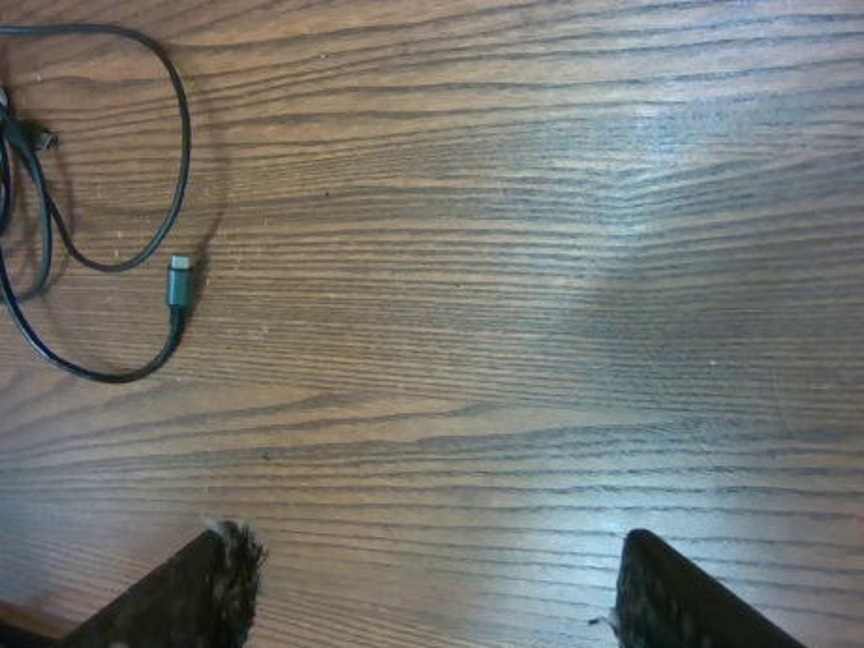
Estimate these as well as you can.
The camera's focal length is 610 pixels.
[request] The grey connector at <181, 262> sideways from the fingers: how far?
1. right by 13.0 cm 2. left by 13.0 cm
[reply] 2
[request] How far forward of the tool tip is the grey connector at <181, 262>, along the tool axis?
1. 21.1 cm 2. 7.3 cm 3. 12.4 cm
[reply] 1
